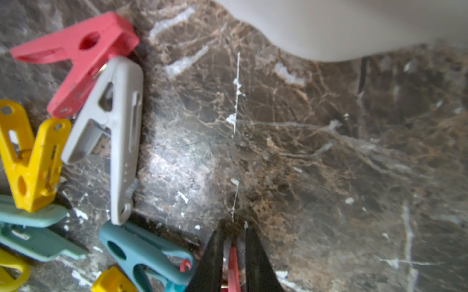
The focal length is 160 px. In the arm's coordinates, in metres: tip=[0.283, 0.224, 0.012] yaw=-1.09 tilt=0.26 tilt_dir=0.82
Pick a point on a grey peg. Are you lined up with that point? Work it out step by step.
Grey peg: at (119, 131)
Going straight down, the gripper lands at: (234, 235)
Offset right in the image ≈ -0.051 m
Offset up in the image ≈ 0.059 m
Image right, in the arm's axes = (cos(yaw), sin(yaw)) = (cos(-1.09), sin(-1.09)) = (0.462, -0.887)
Image up, in the arm's axes = (-sin(yaw), cos(yaw)) = (0.887, 0.462)
Move = offset right × image right + offset up × image up = -0.051 × (0.462, -0.887) + 0.059 × (0.887, 0.462) = (0.029, 0.072) m
New position = tip + move = (0.283, 0.224) + (0.029, 0.072) = (0.312, 0.296) m
Distance to move = √(0.029² + 0.072²) = 0.078 m
Lined up (within 0.02 m)? 0.078 ≥ 0.02, so no
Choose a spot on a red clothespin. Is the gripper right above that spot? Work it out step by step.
Red clothespin: at (233, 268)
Going straight down, the gripper lands at: (234, 235)
Offset right in the image ≈ 0.000 m
Offset up in the image ≈ -0.016 m
Image right, in the arm's axes = (cos(yaw), sin(yaw)) = (cos(-1.09), sin(-1.09)) = (0.462, -0.887)
Image up, in the arm's axes = (-sin(yaw), cos(yaw)) = (0.887, 0.462)
Move = offset right × image right + offset up × image up = 0.000 × (0.462, -0.887) + (-0.016) × (0.887, 0.462) = (-0.014, -0.007) m
New position = tip + move = (0.283, 0.224) + (-0.014, -0.007) = (0.269, 0.217) m
Distance to move = √((-0.014)² + (-0.007)²) = 0.016 m
Lined up (within 0.02 m)? 0.016 < 0.02, so yes
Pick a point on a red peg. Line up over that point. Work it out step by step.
Red peg: at (75, 58)
Going straight down, the gripper lands at: (234, 235)
Offset right in the image ≈ -0.068 m
Offset up in the image ≈ 0.088 m
Image right, in the arm's axes = (cos(yaw), sin(yaw)) = (cos(-1.09), sin(-1.09)) = (0.462, -0.887)
Image up, in the arm's axes = (-sin(yaw), cos(yaw)) = (0.887, 0.462)
Move = offset right × image right + offset up × image up = -0.068 × (0.462, -0.887) + 0.088 × (0.887, 0.462) = (0.047, 0.101) m
New position = tip + move = (0.283, 0.224) + (0.047, 0.101) = (0.330, 0.325) m
Distance to move = √(0.047² + 0.101²) = 0.111 m
Lined up before moving (within 0.02 m)? 0.111 ≥ 0.02, so no
